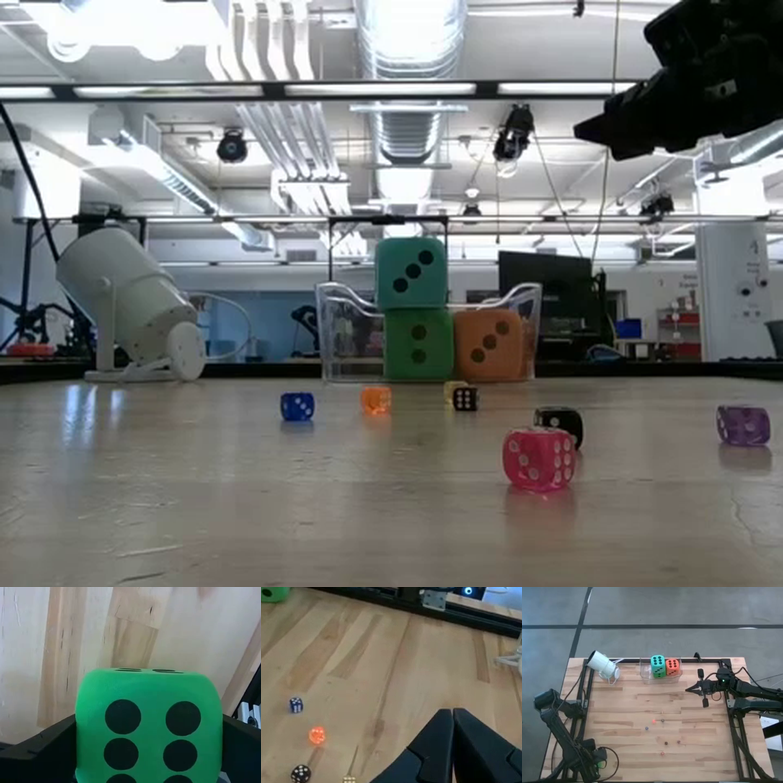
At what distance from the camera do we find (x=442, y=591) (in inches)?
27.43

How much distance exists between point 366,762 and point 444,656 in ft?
0.911

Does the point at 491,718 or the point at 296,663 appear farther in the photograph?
the point at 296,663

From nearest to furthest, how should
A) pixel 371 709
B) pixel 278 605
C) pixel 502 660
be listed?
pixel 371 709 → pixel 502 660 → pixel 278 605

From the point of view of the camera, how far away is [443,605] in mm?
686

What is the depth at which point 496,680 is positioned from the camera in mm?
527

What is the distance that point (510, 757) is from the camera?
0.226 ft

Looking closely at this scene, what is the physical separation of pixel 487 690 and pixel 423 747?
17.55 inches

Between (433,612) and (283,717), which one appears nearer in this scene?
(283,717)

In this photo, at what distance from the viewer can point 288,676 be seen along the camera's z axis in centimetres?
44.9

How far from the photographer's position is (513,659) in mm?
562

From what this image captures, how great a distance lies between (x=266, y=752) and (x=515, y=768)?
326mm

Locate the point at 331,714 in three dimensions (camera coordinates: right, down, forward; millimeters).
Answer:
(-74, 37, 404)

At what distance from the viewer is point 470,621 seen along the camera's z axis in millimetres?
672

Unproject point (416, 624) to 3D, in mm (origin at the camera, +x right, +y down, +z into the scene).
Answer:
(52, -125, 642)

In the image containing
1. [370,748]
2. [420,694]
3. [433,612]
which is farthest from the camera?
[433,612]

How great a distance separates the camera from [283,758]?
1.123 ft

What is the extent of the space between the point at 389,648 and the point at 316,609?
0.584 ft

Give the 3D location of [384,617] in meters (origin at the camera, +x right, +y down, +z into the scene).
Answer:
(-0.013, -0.140, 0.645)

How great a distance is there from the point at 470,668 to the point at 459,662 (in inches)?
0.98

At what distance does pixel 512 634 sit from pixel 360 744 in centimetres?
46.5

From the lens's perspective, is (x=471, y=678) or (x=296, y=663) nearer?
(x=296, y=663)

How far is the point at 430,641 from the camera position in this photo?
1.950 ft
